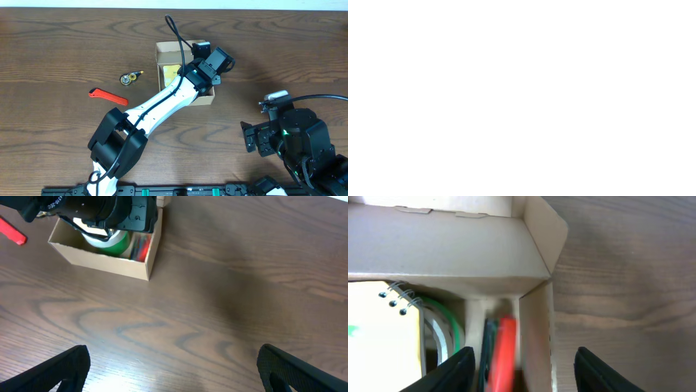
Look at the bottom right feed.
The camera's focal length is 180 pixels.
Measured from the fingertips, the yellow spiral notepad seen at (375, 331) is 9.1 centimeters away.
